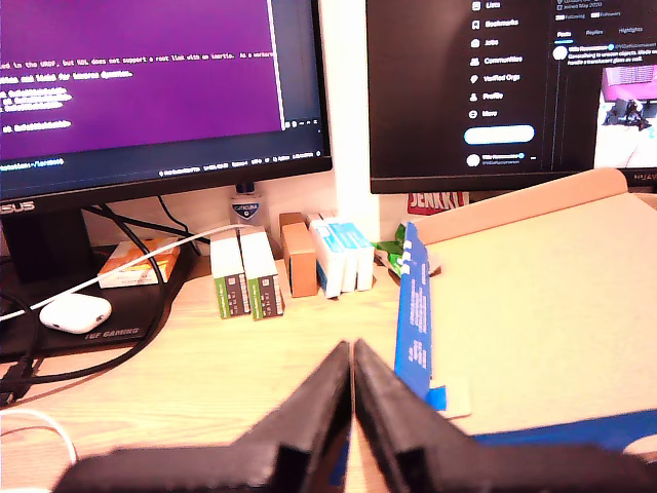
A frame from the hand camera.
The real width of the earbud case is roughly 6.1 cm.
